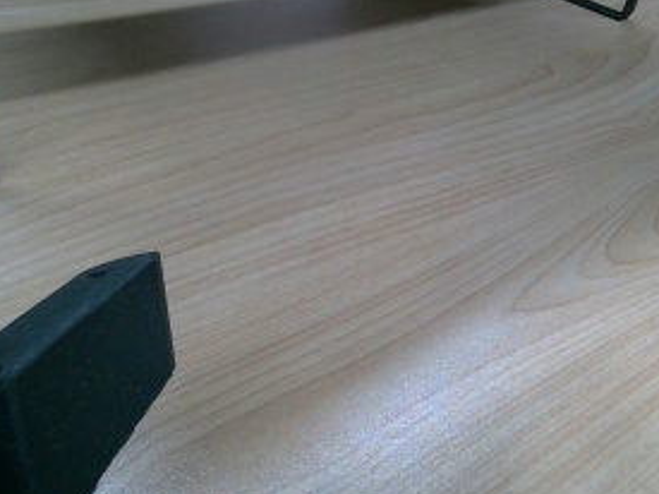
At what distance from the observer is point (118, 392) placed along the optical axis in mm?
82

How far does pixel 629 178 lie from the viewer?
0.894 feet

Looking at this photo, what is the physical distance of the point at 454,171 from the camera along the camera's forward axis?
10.64 inches

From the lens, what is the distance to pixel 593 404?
171 mm

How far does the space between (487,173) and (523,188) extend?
2.0 cm

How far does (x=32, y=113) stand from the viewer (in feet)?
0.980

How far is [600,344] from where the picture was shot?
0.189 meters

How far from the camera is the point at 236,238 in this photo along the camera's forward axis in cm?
22.8

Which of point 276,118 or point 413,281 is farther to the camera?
point 276,118

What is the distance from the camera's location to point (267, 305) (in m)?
0.200

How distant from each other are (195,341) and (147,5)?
349 mm

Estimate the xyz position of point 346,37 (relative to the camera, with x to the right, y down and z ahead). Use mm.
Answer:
(14, -162, 400)

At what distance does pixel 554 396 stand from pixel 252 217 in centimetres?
14.4

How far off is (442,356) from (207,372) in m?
0.081

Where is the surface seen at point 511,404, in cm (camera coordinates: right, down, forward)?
(6.1, 5.3, 17.0)

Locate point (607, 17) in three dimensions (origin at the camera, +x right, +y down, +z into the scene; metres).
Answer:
(0.263, -0.217, 0.468)

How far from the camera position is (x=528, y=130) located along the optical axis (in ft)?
1.004

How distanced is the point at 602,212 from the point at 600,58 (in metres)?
0.213

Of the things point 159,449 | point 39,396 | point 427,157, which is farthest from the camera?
point 427,157

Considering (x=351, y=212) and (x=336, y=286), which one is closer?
(x=336, y=286)

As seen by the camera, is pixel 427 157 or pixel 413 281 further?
pixel 427 157

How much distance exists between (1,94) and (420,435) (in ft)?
0.992

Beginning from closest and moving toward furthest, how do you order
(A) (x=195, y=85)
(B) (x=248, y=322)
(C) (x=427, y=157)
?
(B) (x=248, y=322), (C) (x=427, y=157), (A) (x=195, y=85)
